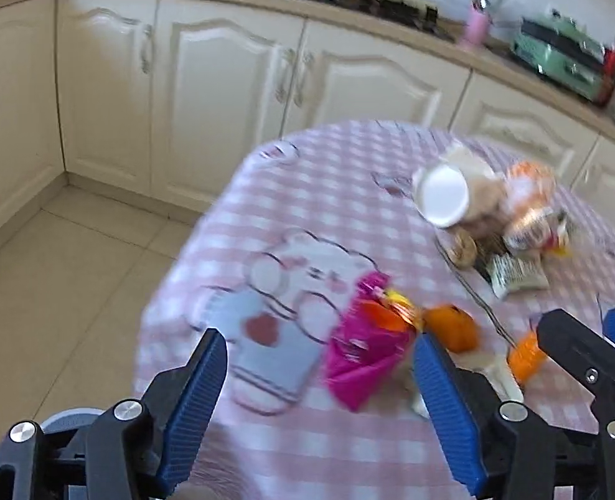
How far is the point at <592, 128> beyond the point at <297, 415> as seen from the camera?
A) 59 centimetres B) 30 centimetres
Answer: A
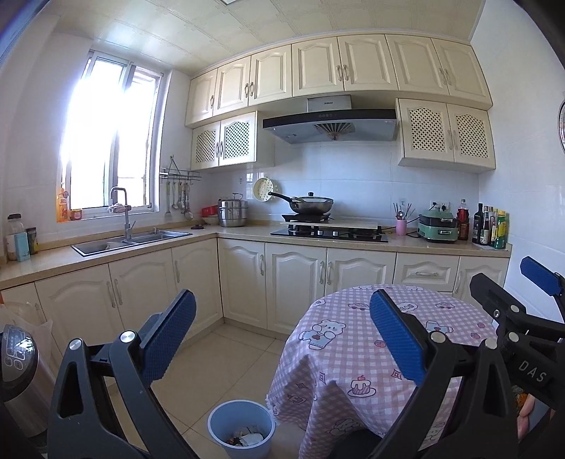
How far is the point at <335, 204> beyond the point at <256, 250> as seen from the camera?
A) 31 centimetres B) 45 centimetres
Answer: A
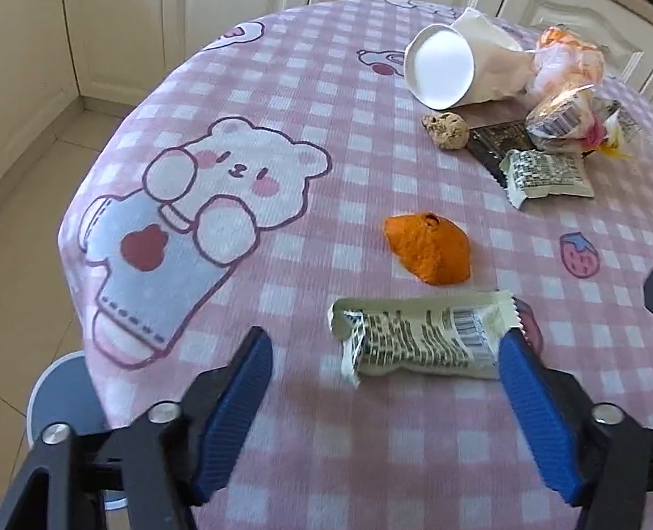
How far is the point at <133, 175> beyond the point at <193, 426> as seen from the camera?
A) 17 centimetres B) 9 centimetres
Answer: B
